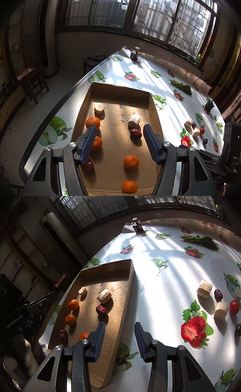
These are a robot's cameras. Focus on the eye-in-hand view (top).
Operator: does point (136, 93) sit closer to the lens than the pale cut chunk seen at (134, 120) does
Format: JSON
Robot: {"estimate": false}
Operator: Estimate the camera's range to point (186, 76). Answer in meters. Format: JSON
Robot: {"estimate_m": 0.594}
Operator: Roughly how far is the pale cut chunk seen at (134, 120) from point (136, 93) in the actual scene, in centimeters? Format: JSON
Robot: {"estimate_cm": 11.1}
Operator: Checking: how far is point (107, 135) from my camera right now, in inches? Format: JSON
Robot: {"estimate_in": 8.5}
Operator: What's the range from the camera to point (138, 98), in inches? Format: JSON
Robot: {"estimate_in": 12.7}
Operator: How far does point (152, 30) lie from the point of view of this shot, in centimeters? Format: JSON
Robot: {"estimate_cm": 100.2}
